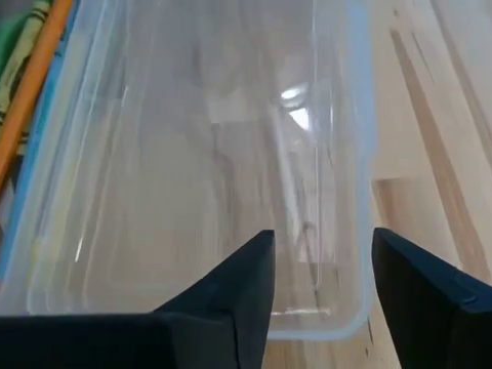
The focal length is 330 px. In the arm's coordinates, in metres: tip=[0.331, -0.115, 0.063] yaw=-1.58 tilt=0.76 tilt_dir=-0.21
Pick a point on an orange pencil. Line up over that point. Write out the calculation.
Orange pencil: pixel (3, 163)
Going straight down, the gripper lands at: (287, 269)
Gap right in the image ≈ -0.133 m
Gap up in the image ≈ 0.041 m
Image right, in the arm's axes = (cos(yaw), sin(yaw)) = (cos(-1.58), sin(-1.58)) = (-0.009, -1.000)
Image up, in the arm's axes = (-sin(yaw), cos(yaw)) = (1.000, -0.009)
Move = gap right × image right + gap up × image up = -0.133 × (-0.009, -1.000) + 0.041 × (1.000, -0.009) = (0.042, 0.133) m
Target = tip + move = (0.331, -0.115) + (0.042, 0.133) = (0.373, 0.018) m
Length of the move = √(0.042² + 0.133²) = 0.139 m
Already lined up (within 0.02 m)? 0.139 ≥ 0.02, so no
